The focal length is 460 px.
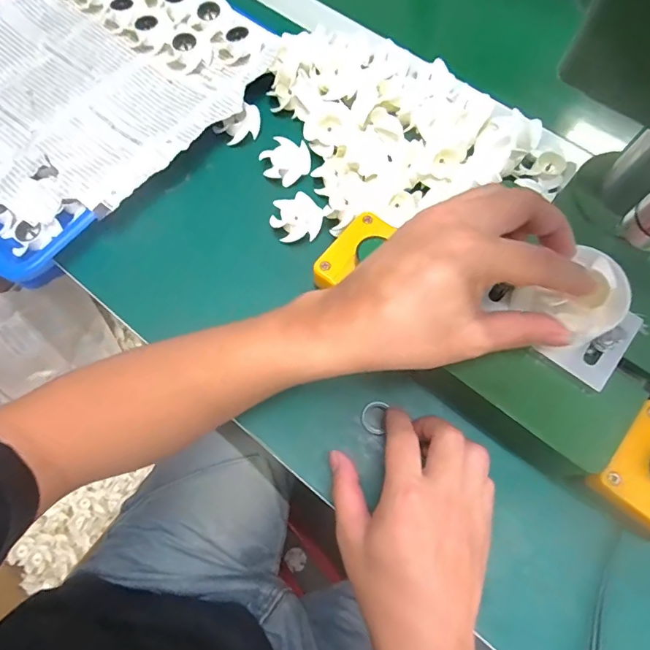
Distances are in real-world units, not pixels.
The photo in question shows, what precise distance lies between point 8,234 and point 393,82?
0.364 m

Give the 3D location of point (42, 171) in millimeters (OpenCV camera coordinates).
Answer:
(-240, -130, 387)

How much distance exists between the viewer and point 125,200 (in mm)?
383

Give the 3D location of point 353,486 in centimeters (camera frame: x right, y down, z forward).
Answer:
(2.0, 10.9, 30.9)

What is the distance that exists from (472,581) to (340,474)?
3.96 inches

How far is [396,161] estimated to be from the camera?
1.306 feet

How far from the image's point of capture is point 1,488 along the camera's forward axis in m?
0.240

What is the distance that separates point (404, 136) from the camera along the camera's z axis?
414 millimetres

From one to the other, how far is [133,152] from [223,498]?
357 millimetres

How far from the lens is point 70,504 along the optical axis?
2.809 feet

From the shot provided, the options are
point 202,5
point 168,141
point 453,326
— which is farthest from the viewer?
point 202,5

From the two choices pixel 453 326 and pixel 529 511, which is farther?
pixel 529 511

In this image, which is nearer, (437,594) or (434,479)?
(437,594)

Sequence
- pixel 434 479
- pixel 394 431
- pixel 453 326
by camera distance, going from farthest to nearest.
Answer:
pixel 394 431, pixel 434 479, pixel 453 326

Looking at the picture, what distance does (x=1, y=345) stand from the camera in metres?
0.808

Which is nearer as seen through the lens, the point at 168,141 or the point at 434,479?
the point at 434,479

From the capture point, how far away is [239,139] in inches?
17.02

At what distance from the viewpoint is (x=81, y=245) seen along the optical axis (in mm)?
381

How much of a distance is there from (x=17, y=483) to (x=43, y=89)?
1.206 ft

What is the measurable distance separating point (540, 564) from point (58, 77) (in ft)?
1.911

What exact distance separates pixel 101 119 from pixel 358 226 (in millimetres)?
266

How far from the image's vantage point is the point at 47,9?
47.4 centimetres

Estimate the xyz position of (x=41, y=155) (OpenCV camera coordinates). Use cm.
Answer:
(-24.5, -14.6, 39.4)
